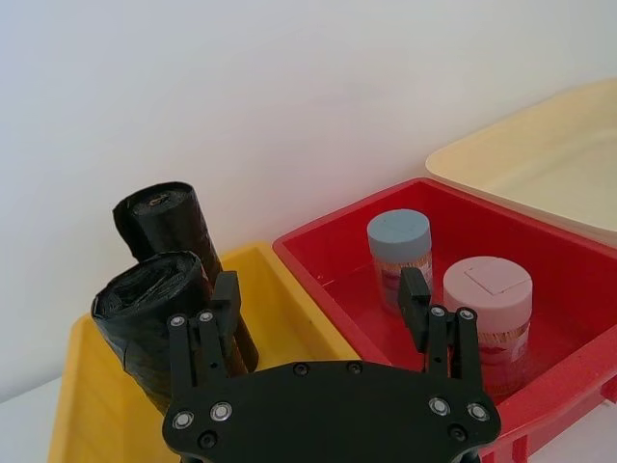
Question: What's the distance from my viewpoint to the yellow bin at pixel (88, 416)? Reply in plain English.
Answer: 26.0 cm, roughly.

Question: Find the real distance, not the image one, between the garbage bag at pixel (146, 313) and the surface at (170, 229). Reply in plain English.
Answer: Best guess: 10.0 cm.

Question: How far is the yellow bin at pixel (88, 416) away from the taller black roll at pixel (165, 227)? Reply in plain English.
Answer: Approximately 14.8 cm.

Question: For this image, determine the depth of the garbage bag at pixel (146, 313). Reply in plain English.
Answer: Somewhere near 14.4 cm.

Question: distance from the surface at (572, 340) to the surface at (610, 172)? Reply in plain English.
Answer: About 29.8 cm apart.

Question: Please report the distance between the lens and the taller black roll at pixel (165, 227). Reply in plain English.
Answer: I'd estimate 23.4 cm.

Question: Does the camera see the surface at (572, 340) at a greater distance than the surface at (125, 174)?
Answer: no

